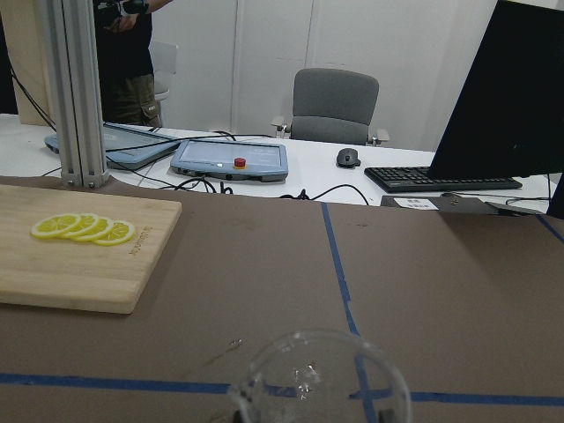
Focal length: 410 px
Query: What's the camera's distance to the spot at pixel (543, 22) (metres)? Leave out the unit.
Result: 0.66
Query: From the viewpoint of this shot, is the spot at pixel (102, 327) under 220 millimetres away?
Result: no
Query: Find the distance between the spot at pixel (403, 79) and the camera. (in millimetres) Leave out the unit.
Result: 2522
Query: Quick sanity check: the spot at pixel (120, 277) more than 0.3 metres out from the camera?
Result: yes
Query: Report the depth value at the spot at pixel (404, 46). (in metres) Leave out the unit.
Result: 2.43
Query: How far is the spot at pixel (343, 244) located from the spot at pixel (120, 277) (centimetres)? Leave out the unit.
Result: 31
